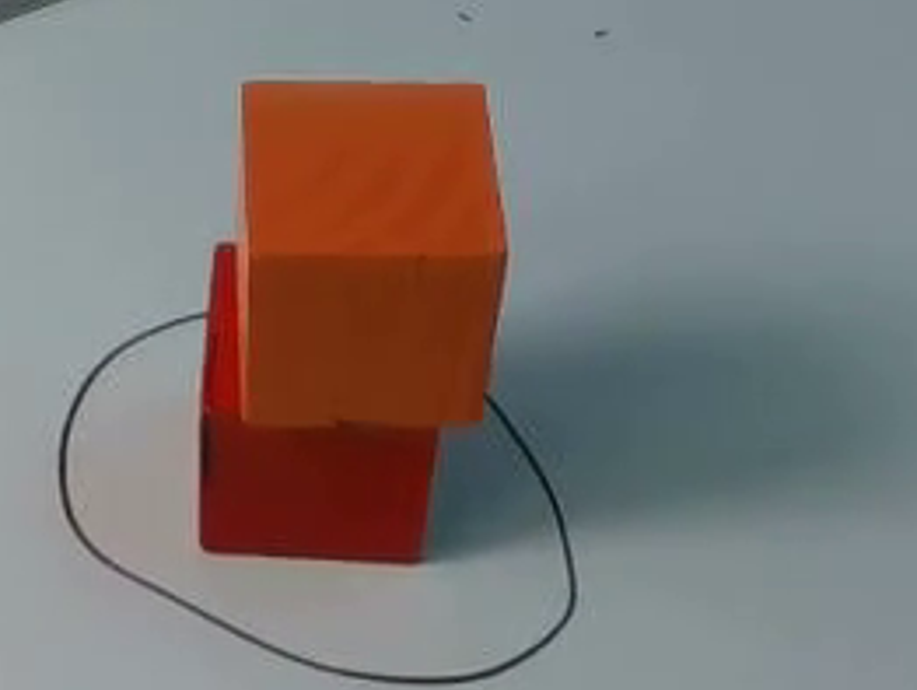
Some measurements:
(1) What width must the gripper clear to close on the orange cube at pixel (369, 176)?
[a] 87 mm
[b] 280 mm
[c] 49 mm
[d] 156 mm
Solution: [c] 49 mm
